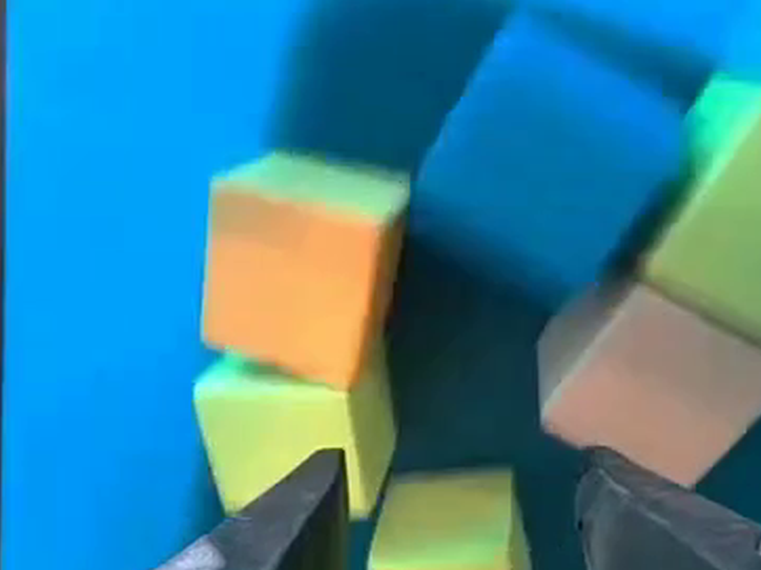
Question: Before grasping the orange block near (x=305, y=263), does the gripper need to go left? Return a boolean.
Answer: true

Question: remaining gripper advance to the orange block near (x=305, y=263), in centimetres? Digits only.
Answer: 1.3

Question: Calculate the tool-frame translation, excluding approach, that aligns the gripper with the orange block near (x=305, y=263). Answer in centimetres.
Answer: 2.6 to the left, 3.2 up

